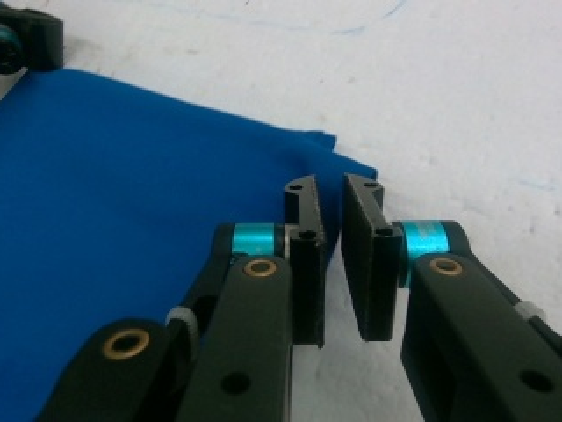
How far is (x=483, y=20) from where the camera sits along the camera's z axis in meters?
0.16

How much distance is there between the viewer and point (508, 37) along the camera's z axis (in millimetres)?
151

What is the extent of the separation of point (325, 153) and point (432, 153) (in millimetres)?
40

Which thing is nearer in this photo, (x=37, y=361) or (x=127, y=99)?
(x=37, y=361)

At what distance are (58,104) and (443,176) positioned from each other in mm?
169

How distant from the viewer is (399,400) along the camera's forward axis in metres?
0.10

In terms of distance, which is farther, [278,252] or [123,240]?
[123,240]

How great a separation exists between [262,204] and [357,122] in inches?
2.05

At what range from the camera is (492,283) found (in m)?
0.07

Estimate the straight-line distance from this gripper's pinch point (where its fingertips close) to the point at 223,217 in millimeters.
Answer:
34

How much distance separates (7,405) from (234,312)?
0.11m

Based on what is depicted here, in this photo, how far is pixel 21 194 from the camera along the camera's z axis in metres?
0.16

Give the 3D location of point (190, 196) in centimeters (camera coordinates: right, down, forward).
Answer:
(-3.3, -0.6, 14.1)

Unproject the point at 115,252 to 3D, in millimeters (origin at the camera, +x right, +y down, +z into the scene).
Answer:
(-60, 15, 139)

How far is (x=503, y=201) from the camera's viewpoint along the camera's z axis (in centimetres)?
12.3

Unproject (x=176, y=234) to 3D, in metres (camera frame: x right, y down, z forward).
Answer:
(-0.036, 0.008, 0.134)

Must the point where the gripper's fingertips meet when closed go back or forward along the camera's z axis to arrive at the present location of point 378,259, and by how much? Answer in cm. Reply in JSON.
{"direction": "back", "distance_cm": 3.1}

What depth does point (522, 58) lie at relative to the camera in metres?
0.14

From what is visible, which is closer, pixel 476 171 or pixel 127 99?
pixel 476 171

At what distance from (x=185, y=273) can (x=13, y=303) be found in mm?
71

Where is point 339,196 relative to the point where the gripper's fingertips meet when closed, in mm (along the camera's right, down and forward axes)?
(6, -11, 6)

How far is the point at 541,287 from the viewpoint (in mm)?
109

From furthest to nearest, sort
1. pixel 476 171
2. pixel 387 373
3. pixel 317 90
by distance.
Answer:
1. pixel 317 90
2. pixel 476 171
3. pixel 387 373

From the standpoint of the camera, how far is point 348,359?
111 millimetres

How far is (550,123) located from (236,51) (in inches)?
5.16

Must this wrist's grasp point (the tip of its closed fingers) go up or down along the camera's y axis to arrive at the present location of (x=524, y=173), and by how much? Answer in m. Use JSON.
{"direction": "up", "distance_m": 0.019}

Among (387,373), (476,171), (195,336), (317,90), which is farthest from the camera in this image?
(317,90)
